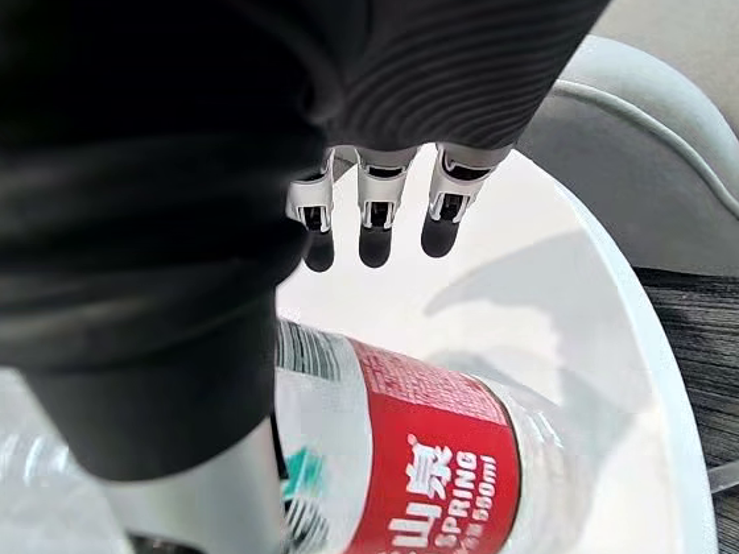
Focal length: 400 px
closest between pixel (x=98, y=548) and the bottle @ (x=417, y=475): pixel (x=98, y=548)
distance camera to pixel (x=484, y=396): 14.7 cm
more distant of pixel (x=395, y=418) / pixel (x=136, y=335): pixel (x=395, y=418)
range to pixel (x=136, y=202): 4.3 cm
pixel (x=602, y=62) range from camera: 29.3 cm
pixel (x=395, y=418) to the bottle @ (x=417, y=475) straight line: 1.9 cm
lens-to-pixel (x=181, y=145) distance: 4.3 cm
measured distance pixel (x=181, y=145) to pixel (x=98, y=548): 8.8 cm
